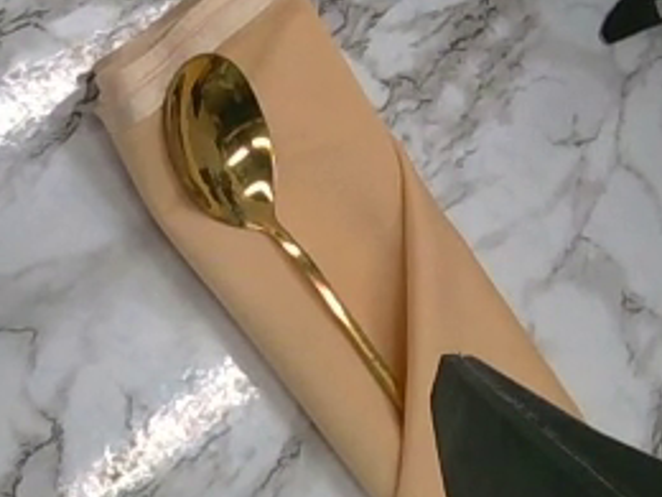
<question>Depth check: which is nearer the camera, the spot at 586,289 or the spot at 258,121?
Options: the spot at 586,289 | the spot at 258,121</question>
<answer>the spot at 258,121</answer>
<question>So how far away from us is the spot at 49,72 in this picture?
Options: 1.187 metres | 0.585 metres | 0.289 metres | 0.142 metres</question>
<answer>0.289 metres</answer>
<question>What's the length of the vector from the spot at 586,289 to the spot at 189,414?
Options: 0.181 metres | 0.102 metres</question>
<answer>0.181 metres</answer>
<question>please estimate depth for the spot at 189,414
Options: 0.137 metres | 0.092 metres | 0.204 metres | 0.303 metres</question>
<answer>0.303 metres</answer>
